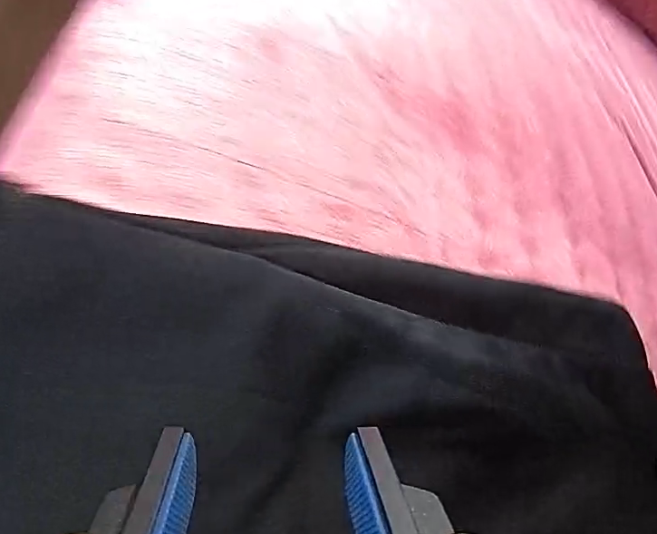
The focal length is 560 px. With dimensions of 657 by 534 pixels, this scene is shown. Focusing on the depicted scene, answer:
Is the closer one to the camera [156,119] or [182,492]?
[182,492]

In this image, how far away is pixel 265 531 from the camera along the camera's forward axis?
6.34 inches

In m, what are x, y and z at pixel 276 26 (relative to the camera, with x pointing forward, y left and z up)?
(0.317, 0.029, 0.147)

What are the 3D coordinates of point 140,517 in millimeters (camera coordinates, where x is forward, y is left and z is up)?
(81, 30, -41)

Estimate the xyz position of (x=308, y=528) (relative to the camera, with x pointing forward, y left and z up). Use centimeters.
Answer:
(16.8, 0.5, -8.5)

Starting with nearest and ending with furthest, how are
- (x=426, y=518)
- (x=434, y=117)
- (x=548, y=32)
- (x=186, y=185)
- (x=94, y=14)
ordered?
(x=426, y=518) < (x=186, y=185) < (x=94, y=14) < (x=434, y=117) < (x=548, y=32)

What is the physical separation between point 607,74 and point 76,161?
664 millimetres

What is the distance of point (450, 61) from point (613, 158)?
211 millimetres

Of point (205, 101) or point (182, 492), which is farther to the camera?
point (205, 101)

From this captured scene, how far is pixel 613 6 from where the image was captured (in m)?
0.939

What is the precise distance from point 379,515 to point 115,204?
169mm

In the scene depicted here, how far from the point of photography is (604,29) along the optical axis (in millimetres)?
774

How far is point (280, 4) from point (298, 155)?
0.430 ft

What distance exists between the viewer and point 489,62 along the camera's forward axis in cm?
43.5

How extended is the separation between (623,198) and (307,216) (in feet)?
1.155

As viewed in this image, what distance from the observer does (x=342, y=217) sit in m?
0.262

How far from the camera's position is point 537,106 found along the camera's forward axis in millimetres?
440

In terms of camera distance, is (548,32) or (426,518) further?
(548,32)

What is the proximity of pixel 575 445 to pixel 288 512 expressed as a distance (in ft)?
0.525

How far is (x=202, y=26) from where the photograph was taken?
288mm

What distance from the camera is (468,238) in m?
0.300

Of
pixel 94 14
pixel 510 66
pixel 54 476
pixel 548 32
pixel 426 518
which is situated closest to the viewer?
pixel 426 518

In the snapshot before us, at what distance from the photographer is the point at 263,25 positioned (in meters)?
0.312
